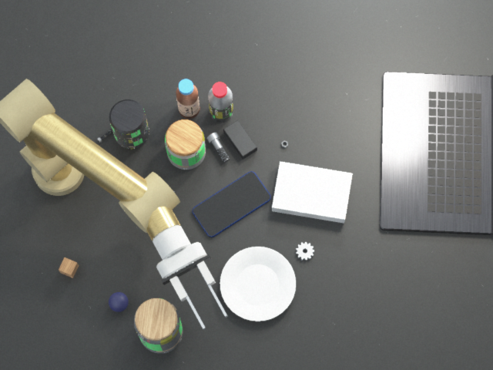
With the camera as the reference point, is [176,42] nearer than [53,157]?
No

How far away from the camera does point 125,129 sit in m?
2.741

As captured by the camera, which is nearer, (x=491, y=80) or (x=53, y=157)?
(x=53, y=157)

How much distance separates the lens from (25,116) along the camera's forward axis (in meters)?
2.507

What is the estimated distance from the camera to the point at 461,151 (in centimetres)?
282.5

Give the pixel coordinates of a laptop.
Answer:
[437,153]

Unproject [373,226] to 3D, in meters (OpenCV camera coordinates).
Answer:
(0.263, 0.085, 2.794)

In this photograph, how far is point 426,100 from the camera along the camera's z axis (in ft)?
9.374

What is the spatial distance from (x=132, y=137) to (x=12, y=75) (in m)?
0.323

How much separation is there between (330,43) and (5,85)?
2.301 ft

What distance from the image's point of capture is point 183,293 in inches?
101.78

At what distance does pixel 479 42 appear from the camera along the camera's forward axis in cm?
290.6

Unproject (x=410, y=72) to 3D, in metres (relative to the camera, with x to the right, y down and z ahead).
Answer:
(0.350, -0.241, 2.888)

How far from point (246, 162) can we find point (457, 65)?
50.0 cm

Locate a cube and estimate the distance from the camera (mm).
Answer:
(68,267), 2745 mm

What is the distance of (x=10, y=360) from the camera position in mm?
2722

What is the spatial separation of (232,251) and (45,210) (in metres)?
0.399

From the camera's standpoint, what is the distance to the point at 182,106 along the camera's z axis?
2797mm
